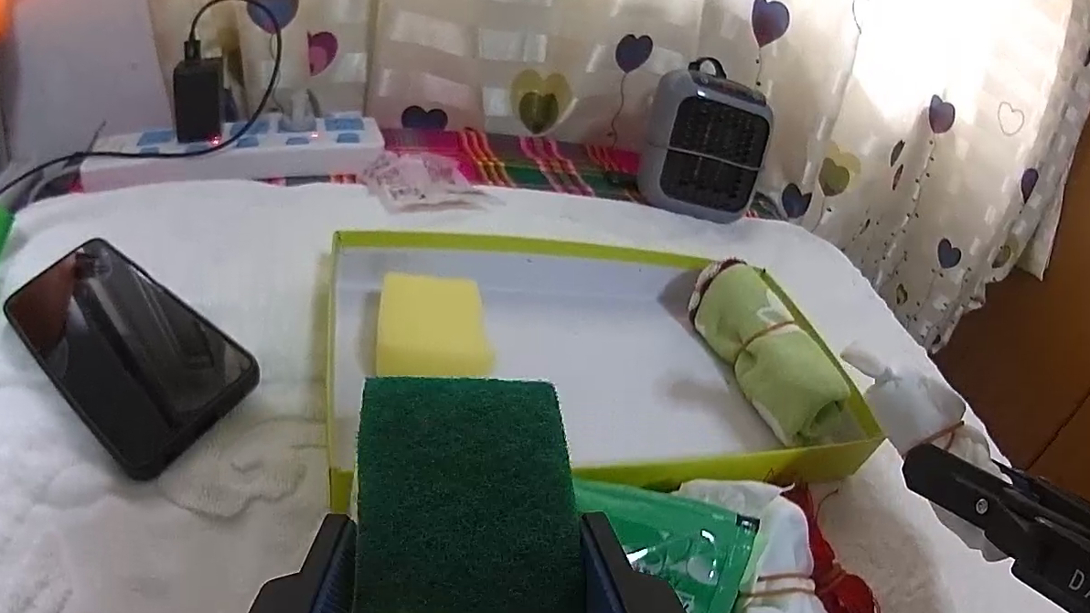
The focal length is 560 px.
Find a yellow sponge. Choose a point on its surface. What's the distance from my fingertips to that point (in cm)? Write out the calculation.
Where the fingertips would meet: pixel (461, 529), depth ≈ 13.1 cm
Yellow sponge: pixel (430, 319), depth ≈ 23.9 cm
Ahead = object depth - fingertip depth = 23.9 - 13.1 = 10.8 cm
Right of the fingertips ≈ -1.4 cm
Down from the fingertips ≈ -6.1 cm
Total distance = sqrt(ahead^2 + right^2 + down^2) = sqrt(10.8^2 + (-1.4)^2 + (-6.1)^2) = 12.5 cm
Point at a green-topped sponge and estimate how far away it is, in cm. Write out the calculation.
Pixel: (465, 501)
Edges: (356, 507), (575, 512)
Apparent span = sqrt((575 - 356)^2 + (512 - 507)^2) = 219 px
True span ≈ 4.4 cm
Distance = focal length * true span / apparent span = 560 * 4.4 / 219 = 11.3 cm
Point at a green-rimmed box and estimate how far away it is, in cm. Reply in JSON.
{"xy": [593, 319], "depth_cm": 30.7}
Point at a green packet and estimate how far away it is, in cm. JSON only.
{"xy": [684, 543], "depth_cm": 16.8}
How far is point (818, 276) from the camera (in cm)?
42.4
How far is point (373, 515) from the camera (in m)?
0.108
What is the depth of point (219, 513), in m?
0.195
